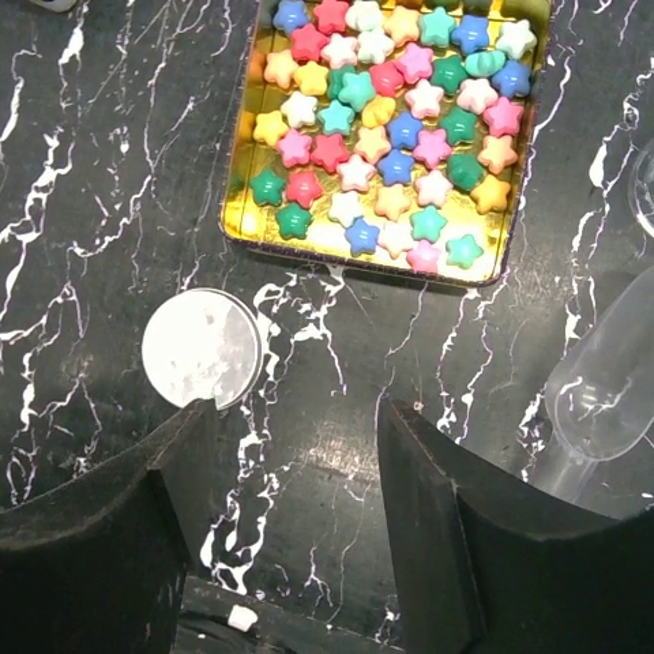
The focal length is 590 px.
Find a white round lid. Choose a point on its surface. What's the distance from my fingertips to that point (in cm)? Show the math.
Where the fingertips would meet: at (296, 409), depth ≈ 14.9 cm
White round lid: at (202, 348), depth ≈ 40.1 cm
Forward = object depth - fingertip depth = 40.1 - 14.9 = 25.2 cm
Right of the fingertips ≈ -6.7 cm
Down from the fingertips ≈ -0.9 cm
Distance = √(forward² + right² + down²) = √(25.2² + (-6.7)² + (-0.9)²) = 26.1 cm
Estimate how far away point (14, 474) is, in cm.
44.0
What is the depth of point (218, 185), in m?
0.408
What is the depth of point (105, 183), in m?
0.422
